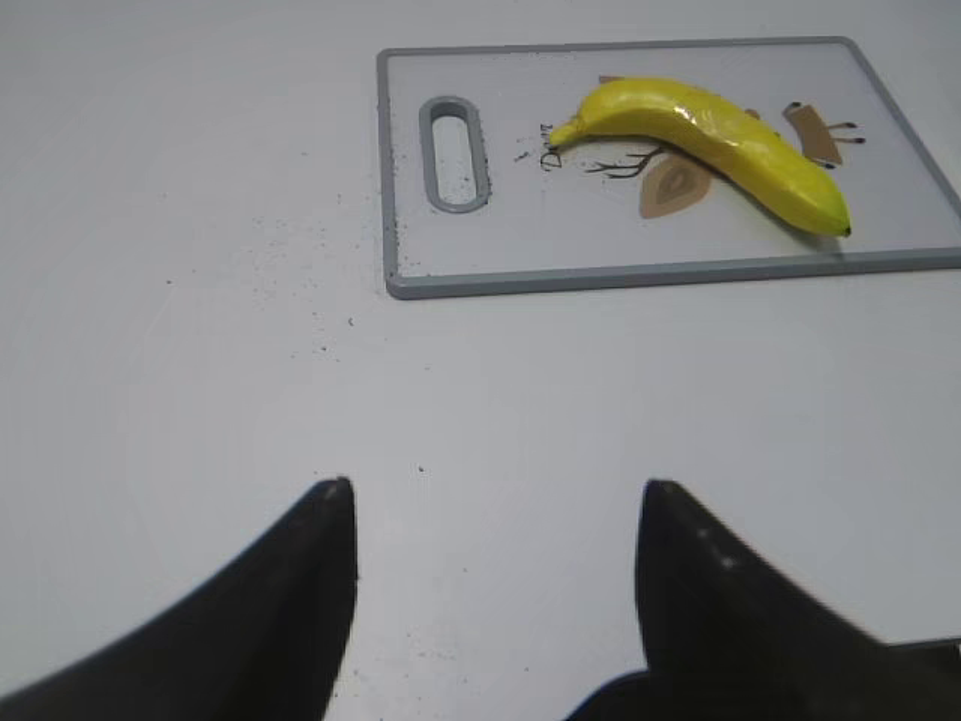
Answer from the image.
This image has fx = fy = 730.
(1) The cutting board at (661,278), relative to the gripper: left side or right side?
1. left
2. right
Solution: 2
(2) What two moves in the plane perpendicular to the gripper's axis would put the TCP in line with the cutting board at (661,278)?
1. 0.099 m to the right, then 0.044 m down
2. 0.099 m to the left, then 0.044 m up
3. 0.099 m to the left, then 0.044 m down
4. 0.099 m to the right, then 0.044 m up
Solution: 1
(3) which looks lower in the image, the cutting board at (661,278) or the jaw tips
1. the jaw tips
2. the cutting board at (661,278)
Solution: 1
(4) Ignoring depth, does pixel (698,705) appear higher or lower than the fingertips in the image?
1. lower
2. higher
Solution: 1
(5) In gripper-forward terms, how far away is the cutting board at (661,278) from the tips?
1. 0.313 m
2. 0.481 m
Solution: 1
